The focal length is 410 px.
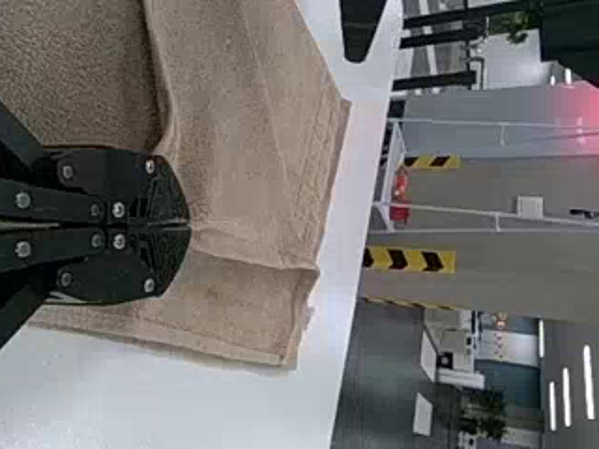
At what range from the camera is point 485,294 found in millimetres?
2316

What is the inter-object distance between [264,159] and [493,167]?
7.357 ft

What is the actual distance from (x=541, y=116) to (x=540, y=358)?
13228 millimetres

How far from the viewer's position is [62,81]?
0.202m

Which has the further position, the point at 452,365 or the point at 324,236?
the point at 452,365

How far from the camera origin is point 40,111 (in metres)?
0.195

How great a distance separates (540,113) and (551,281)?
1028 mm

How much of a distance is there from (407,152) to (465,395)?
535.22 inches

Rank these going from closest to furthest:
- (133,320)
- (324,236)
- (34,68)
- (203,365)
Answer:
(34,68)
(133,320)
(203,365)
(324,236)

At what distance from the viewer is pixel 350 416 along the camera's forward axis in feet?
10.708

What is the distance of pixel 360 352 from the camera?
341.3cm

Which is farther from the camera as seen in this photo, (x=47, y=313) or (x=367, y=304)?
(x=367, y=304)

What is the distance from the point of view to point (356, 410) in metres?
3.395

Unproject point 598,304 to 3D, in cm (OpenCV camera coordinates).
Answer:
(161.2, 43.0, 207.5)

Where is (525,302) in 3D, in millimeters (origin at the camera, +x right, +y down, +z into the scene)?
(1327, 457, 2296)

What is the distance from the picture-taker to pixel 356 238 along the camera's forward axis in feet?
1.959

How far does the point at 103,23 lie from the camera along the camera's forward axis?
0.716 ft

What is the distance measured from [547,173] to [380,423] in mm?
3159

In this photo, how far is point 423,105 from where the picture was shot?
266.3 centimetres

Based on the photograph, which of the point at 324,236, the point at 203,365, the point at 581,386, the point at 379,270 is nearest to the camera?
the point at 203,365

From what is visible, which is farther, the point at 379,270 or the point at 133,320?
the point at 379,270

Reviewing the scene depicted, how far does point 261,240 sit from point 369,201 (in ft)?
1.147

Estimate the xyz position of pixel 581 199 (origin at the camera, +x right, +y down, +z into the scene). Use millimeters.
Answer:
(1433, -128, 1962)
